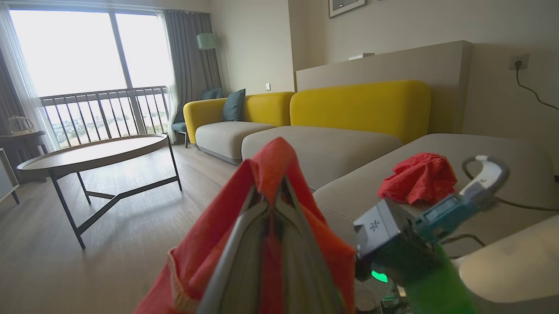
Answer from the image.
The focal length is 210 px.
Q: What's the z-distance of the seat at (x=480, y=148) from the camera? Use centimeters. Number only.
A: 82
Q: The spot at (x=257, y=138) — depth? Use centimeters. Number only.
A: 166
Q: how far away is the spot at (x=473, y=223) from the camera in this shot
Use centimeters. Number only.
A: 44
